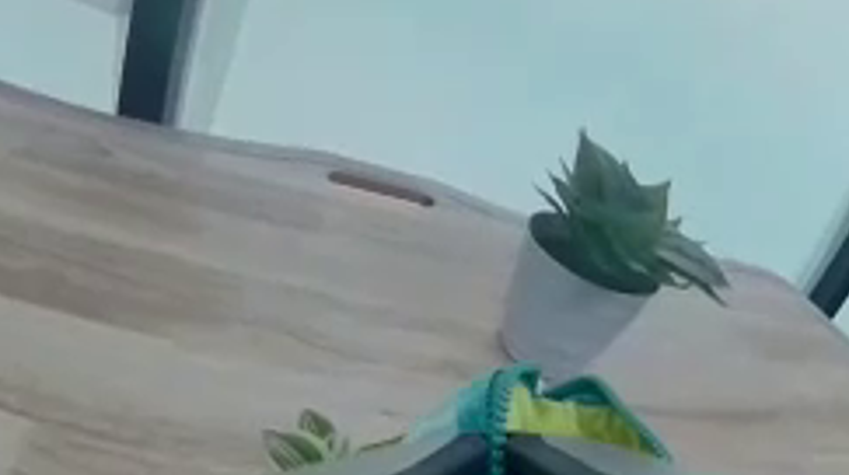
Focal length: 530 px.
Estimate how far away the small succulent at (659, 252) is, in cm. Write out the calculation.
Actual size: about 14.1 cm
Edges: (550, 185), (720, 289)
Size in the image = sqrt((720 - 550)^2 + (289 - 185)^2) = 199 px
Depth = focal length * actual size / size in the image = 530 * 14.1 / 199 = 37.6 cm
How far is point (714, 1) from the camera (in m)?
0.950
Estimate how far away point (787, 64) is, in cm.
104.5
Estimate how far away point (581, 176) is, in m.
0.384
